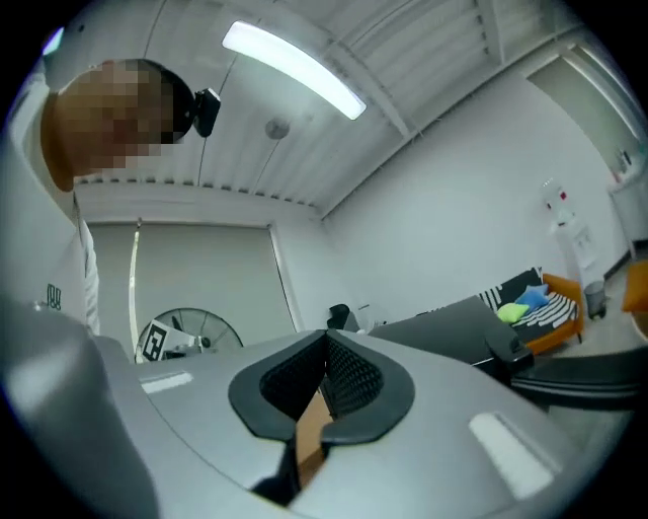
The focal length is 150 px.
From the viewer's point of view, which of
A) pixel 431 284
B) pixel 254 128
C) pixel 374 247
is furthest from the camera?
pixel 374 247

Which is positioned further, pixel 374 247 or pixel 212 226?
pixel 374 247

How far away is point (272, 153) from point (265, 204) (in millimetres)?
742

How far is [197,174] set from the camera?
4.272ft

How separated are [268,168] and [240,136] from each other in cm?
53.5

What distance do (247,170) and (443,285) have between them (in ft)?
8.819

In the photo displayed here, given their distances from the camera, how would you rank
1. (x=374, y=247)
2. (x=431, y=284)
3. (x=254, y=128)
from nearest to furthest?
(x=254, y=128)
(x=431, y=284)
(x=374, y=247)

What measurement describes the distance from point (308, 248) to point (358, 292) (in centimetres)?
105.2

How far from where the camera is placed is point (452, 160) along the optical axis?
1.330 metres

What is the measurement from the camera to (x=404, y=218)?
6.077 ft

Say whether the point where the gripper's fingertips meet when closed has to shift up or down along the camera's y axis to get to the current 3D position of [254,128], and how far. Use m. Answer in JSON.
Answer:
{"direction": "up", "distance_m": 1.302}

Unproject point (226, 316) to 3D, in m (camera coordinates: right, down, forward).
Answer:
(-1.028, 0.616, 1.368)

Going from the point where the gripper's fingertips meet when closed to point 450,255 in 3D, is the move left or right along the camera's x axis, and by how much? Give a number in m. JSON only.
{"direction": "right", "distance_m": 1.433}

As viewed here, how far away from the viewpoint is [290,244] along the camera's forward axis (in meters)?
2.110

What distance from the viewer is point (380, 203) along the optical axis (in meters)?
2.083

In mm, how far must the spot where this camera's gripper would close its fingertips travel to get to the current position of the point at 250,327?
1726

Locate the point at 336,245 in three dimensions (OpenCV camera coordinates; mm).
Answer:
(193, -202, 2688)

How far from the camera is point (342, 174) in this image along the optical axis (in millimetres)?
2180

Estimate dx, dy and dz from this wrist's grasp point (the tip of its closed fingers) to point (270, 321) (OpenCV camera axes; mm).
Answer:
(-624, 690, 1528)

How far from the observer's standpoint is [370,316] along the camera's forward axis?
87.79 inches

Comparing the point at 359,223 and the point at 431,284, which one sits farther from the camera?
the point at 359,223

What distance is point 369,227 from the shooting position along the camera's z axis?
2231 millimetres

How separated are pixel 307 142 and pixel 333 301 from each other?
2.069 metres

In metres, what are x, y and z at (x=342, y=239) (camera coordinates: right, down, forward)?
(0.290, -0.298, 2.585)

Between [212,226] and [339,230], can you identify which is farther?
[339,230]

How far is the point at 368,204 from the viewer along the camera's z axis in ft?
7.276

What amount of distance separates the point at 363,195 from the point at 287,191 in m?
1.175
